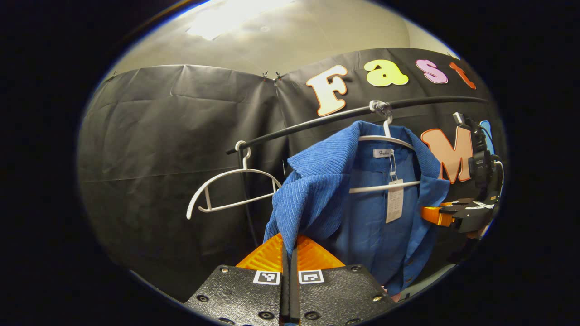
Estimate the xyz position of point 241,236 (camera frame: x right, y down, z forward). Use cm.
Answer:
(-19.2, 32.4, 49.3)

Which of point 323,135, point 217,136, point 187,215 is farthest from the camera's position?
point 323,135

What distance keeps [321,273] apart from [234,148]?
0.392 meters

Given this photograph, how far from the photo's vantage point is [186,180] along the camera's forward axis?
0.409m

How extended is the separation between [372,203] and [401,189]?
68 millimetres

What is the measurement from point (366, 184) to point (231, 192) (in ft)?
1.553

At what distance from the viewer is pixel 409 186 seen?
200 mm

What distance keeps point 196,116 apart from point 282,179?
1.710 feet

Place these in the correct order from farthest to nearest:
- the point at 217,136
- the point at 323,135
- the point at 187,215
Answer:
the point at 323,135, the point at 217,136, the point at 187,215

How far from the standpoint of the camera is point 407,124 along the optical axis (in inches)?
16.44

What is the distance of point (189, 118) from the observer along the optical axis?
441mm

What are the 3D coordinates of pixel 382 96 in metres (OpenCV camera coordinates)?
(0.427, -0.359, 0.495)

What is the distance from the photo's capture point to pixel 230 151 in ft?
1.308

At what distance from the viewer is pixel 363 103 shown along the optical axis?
1.828 ft

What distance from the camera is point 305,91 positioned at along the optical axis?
2.529 feet

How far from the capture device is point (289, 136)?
2.698 ft

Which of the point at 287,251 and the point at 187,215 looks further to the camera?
the point at 187,215

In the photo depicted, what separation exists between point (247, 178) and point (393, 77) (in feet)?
2.943

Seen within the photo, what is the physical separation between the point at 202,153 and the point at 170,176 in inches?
6.22

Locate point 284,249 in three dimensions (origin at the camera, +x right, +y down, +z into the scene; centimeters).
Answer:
(-0.4, 7.4, 9.5)

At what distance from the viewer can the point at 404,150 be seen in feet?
0.686

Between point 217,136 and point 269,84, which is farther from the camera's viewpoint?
point 269,84

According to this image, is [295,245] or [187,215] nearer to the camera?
[295,245]
